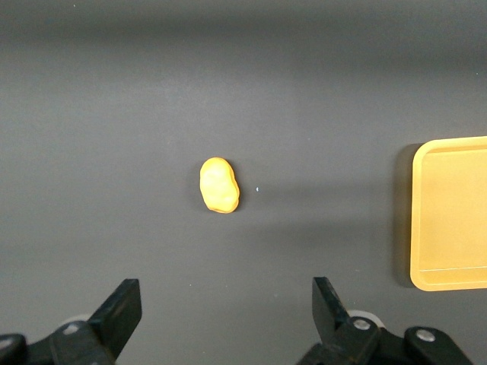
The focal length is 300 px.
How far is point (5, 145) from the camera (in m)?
0.512
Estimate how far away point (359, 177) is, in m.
0.509
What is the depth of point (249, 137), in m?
0.502
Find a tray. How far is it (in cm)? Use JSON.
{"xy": [449, 209], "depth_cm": 50.9}
